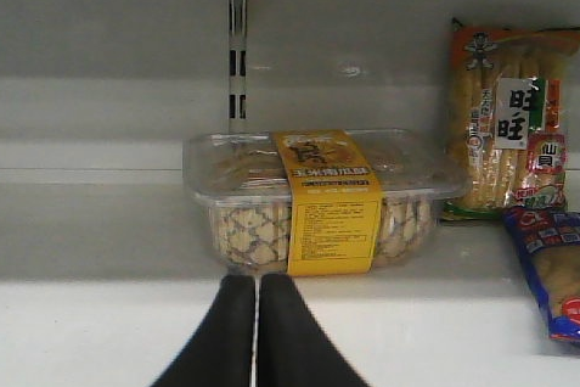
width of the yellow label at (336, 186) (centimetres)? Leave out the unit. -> 7.2
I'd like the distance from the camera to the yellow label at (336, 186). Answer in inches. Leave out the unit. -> 18.8
